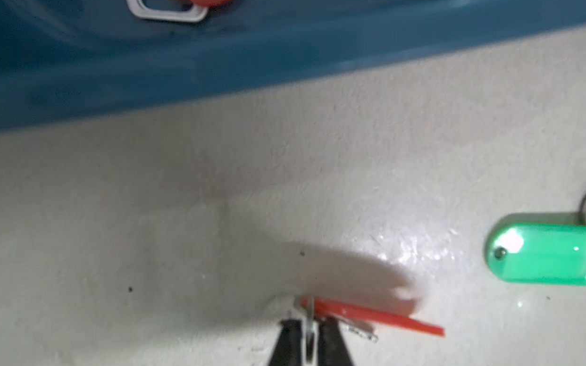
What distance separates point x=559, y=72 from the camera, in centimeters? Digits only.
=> 9.7
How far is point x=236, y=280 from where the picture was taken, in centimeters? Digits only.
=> 11.1
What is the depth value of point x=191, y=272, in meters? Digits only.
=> 0.110
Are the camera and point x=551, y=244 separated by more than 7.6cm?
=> yes
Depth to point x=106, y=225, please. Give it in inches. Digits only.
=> 4.1
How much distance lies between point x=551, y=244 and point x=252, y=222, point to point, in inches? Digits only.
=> 4.1
